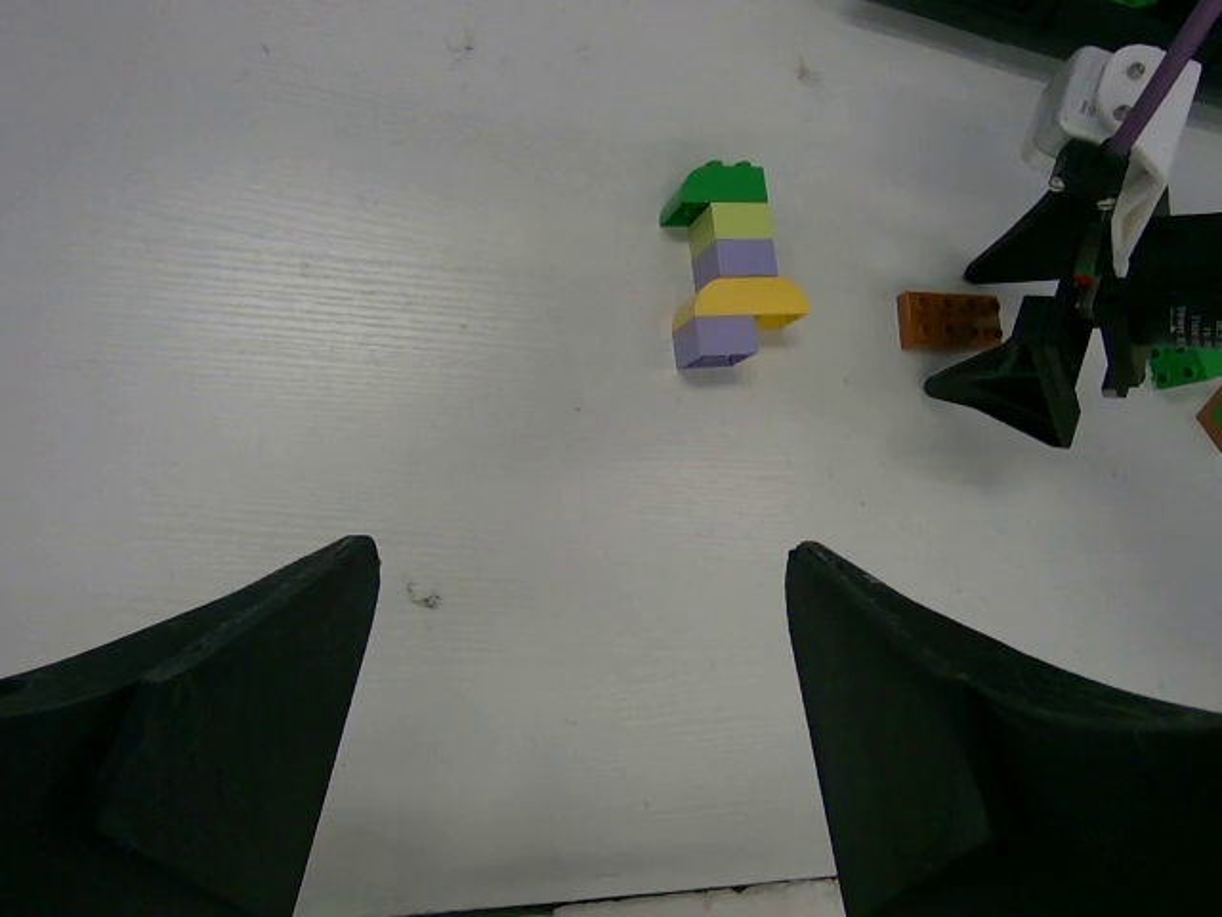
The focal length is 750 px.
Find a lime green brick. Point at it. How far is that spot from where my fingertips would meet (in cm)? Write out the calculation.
Where the fingertips would meet: at (575, 555), depth ≈ 14.9 cm
Lime green brick: at (728, 220), depth ≈ 36.3 cm
Forward = object depth - fingertip depth = 36.3 - 14.9 = 21.4 cm
Right of the fingertips ≈ 6.6 cm
Down from the fingertips ≈ -13.8 cm
Total distance = sqrt(forward^2 + right^2 + down^2) = sqrt(21.4^2 + 6.6^2 + (-13.8)^2) = 26.3 cm
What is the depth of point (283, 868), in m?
0.108
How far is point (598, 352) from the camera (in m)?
0.371
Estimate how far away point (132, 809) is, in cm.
7.4
